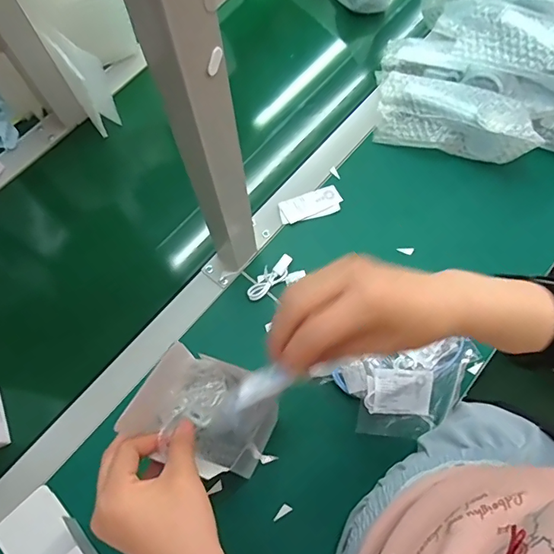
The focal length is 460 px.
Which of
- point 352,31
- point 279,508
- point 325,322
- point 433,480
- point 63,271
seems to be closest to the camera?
point 325,322

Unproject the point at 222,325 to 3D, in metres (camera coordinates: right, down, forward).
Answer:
(-0.066, 0.059, 0.556)

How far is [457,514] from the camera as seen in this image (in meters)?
0.315

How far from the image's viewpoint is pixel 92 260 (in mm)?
953

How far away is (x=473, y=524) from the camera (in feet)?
0.995

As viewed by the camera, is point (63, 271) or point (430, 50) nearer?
point (430, 50)

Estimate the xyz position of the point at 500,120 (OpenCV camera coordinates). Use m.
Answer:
(0.280, -0.196, 0.574)

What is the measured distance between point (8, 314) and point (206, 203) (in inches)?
23.54

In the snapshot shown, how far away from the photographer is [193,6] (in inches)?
10.27

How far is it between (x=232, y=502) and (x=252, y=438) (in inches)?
2.66

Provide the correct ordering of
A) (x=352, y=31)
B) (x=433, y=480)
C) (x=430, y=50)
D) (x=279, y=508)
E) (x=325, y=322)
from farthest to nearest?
(x=352, y=31) > (x=430, y=50) > (x=279, y=508) > (x=433, y=480) > (x=325, y=322)

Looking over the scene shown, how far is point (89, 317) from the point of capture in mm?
974

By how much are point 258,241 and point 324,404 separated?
220 millimetres

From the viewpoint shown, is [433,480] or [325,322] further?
[433,480]

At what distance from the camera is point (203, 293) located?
58.2cm

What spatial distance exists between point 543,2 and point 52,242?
83.6cm

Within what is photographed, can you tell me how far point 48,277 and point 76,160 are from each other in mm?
234

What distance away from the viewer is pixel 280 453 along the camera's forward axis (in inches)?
20.12

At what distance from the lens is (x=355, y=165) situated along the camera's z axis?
63.7 cm

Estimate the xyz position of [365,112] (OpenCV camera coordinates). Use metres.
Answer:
(0.127, -0.236, 0.660)

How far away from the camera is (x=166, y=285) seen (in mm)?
1047

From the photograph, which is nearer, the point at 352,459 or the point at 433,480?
the point at 433,480
